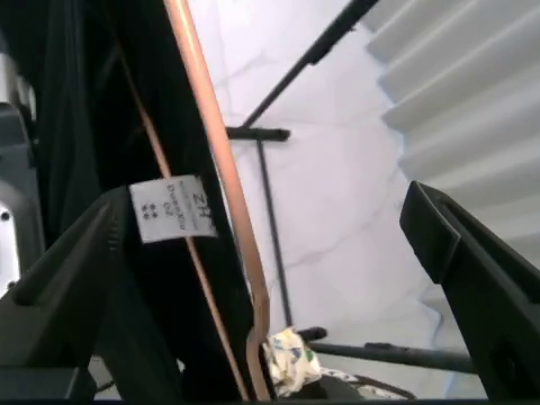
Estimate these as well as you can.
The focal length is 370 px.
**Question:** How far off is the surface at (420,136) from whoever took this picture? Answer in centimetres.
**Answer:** It's roughly 159.1 cm from the lens.

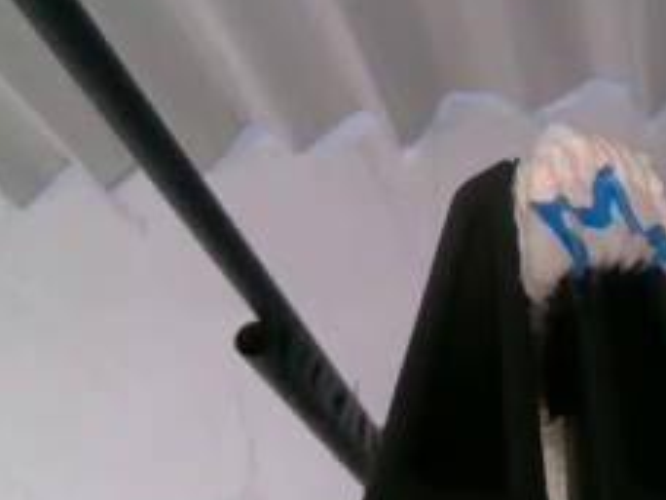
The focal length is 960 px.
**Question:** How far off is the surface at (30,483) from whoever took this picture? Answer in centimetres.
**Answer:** It's roughly 145.5 cm from the lens.

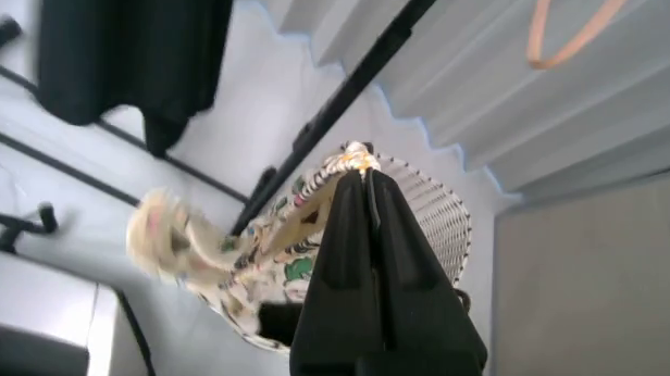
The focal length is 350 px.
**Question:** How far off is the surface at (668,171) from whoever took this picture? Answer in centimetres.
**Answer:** It's roughly 108.4 cm from the lens.

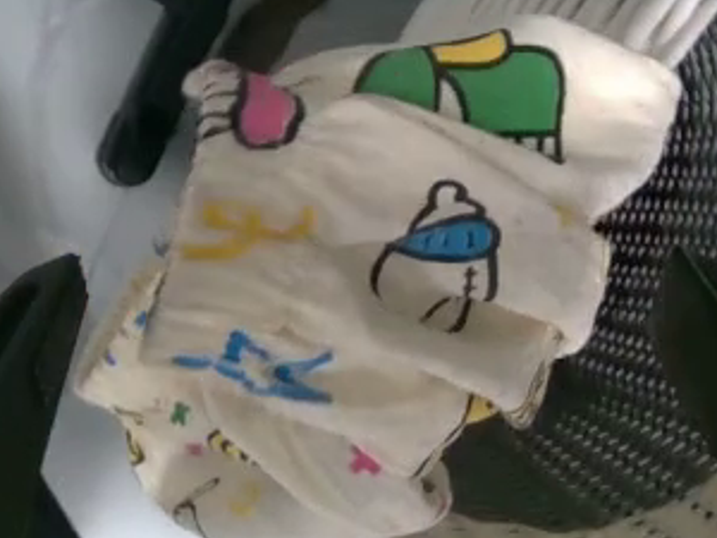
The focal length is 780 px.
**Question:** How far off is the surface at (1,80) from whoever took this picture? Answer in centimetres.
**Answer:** It's roughly 51.6 cm from the lens.

